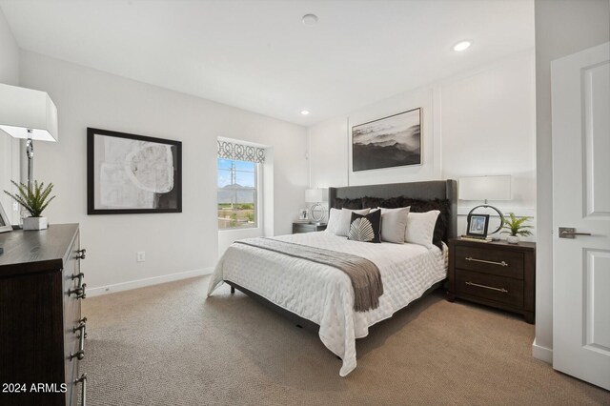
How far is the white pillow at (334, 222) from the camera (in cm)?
385.2
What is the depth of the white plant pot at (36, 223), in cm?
158.1
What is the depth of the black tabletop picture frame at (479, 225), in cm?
293.0
